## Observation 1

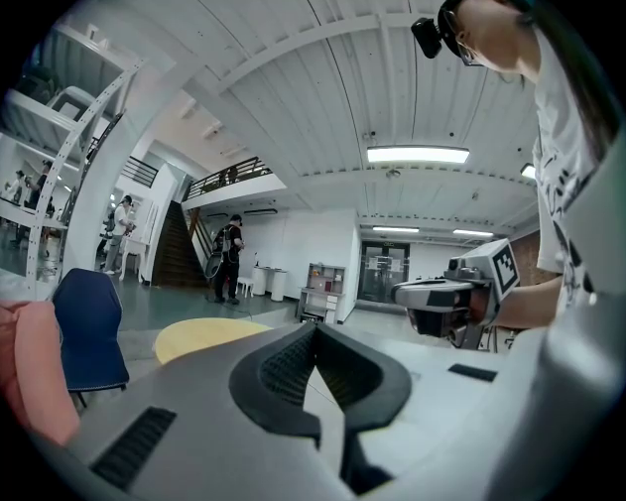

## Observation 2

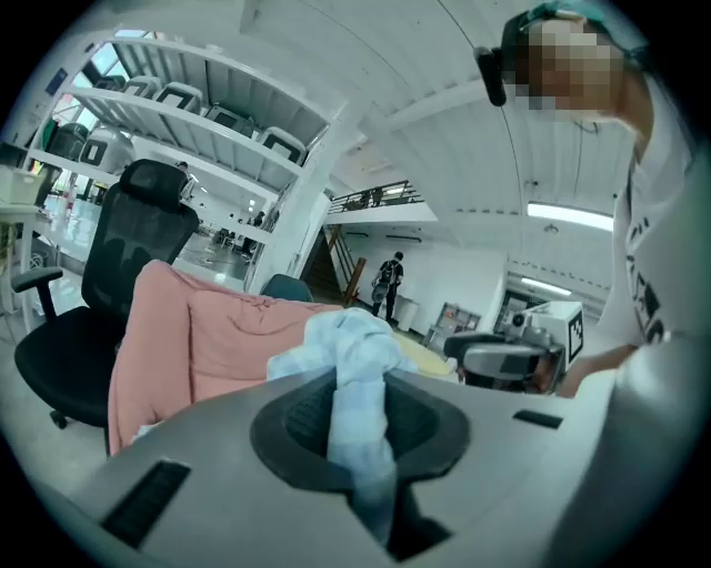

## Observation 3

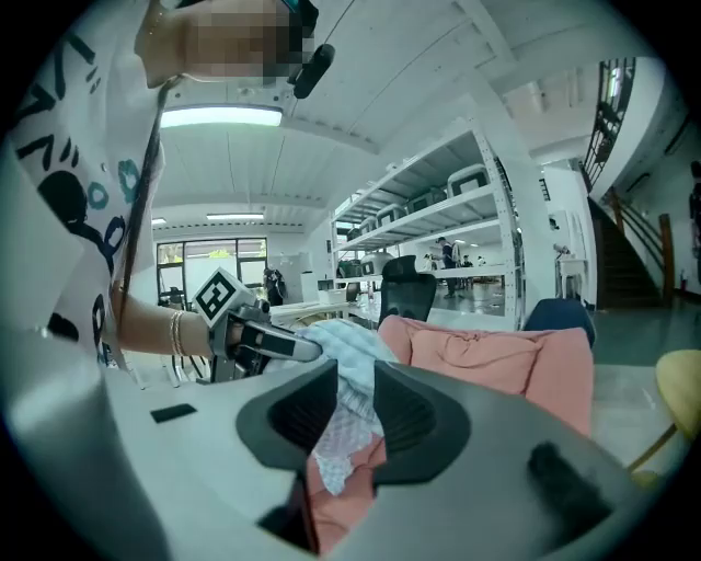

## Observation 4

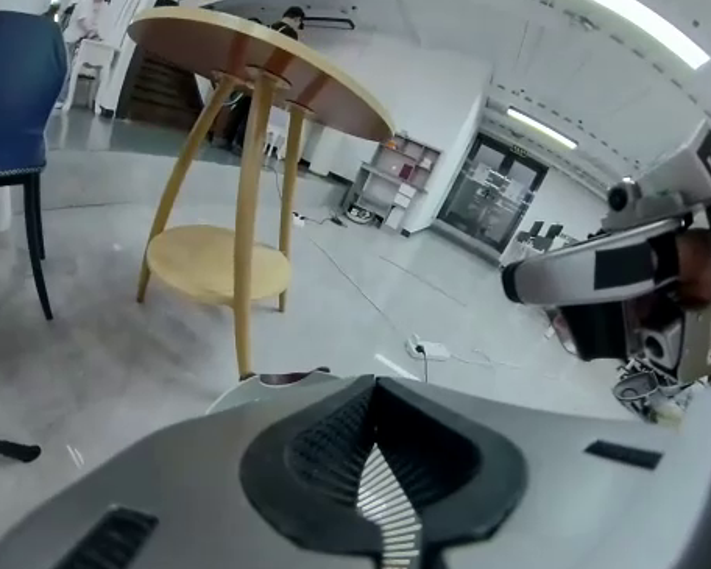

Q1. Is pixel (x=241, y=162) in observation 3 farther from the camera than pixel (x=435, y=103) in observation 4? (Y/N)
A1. N.

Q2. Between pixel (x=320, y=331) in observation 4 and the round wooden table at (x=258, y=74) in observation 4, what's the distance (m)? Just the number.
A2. 0.84

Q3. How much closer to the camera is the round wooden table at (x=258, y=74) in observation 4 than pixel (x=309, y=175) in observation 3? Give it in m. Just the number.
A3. 2.31

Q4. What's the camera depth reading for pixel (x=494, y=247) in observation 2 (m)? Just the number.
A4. 3.08

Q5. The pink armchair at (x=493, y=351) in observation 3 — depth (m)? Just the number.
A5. 0.34

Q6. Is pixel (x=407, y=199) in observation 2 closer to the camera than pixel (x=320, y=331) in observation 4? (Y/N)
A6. N.

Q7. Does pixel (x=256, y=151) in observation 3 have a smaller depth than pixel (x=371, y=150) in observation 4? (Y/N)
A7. Y.

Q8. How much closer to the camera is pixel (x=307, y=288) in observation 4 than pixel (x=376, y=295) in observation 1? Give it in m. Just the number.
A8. 4.00

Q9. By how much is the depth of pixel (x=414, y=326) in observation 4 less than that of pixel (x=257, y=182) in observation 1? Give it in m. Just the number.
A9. 1.97

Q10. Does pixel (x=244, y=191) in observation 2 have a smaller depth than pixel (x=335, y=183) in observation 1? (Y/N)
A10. N.

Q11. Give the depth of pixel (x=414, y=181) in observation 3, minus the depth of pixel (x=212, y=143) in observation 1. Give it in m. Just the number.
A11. -4.10

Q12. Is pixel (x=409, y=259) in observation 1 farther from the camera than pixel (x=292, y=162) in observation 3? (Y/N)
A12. Y.

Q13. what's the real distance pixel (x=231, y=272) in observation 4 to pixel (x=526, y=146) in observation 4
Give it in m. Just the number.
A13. 5.60

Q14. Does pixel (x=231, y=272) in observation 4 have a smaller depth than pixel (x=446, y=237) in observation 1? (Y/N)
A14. Y.

